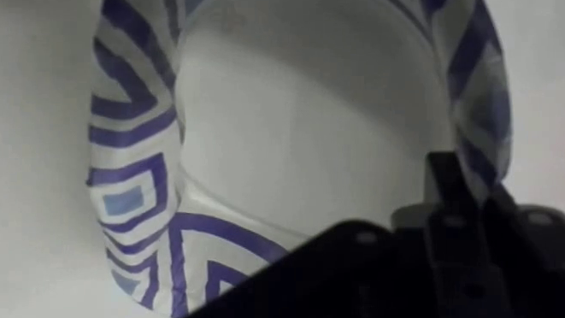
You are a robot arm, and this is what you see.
How far away from the viewer does the point at 53,269 sit? -> 22.5 centimetres
Report the depth value at the point at 48,167. -> 20.6 centimetres
Distance of the point at 67,187 from the lens? -> 21.4 centimetres
Answer this for the image: the point at 493,266 closer to the camera than the point at 18,43? -> Yep
The point at 18,43 and the point at 53,269: distance? -> 8.2 centimetres
